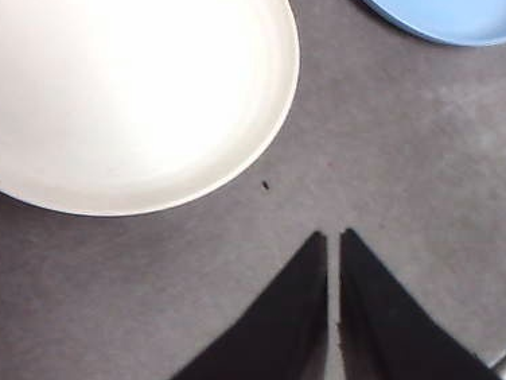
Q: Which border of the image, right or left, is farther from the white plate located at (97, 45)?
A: right
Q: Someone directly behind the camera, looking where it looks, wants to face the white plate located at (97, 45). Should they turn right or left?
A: left
